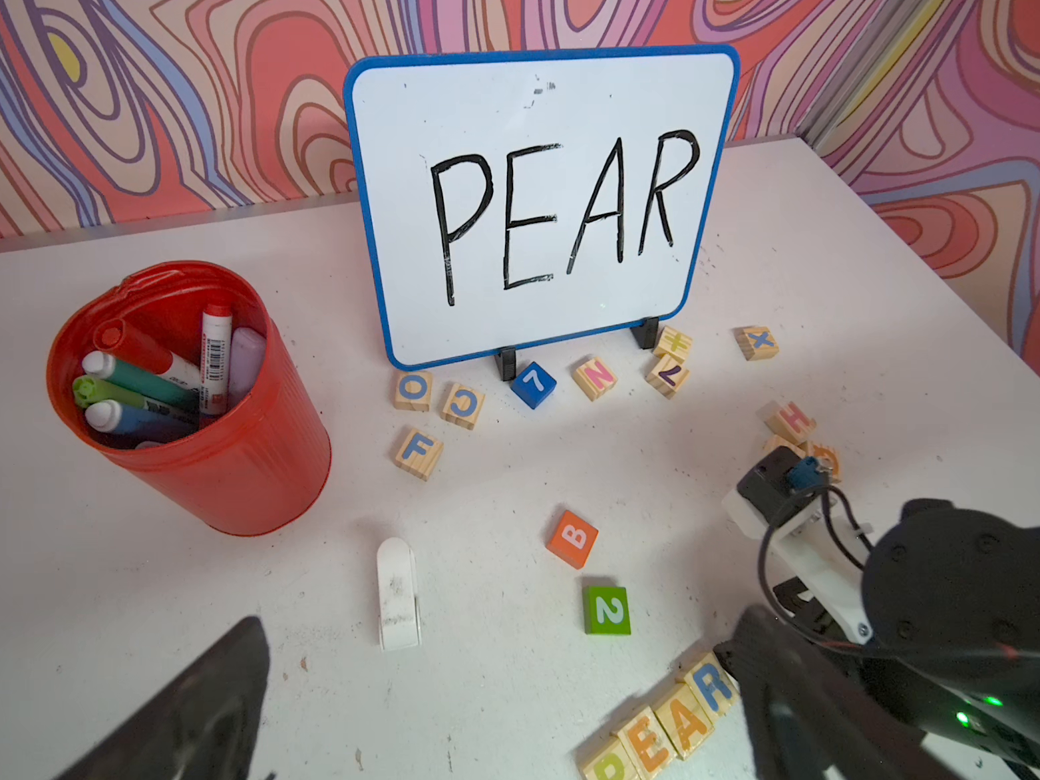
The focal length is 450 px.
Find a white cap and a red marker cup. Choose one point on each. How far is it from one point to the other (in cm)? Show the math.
White cap: at (399, 598), depth: about 28.8 cm
Red marker cup: at (230, 475), depth: about 24.0 cm
Difference across the image: about 11.7 cm
Depth difference = 28.8 - 24.0 = 4.8 cm
Straight-line distance = sqrt(difference across the image^2 + depth difference^2) = sqrt(11.7^2 + 4.8^2) = 12.6 cm
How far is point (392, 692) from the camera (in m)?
0.295
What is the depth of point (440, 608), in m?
0.321
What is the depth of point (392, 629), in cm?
28.3
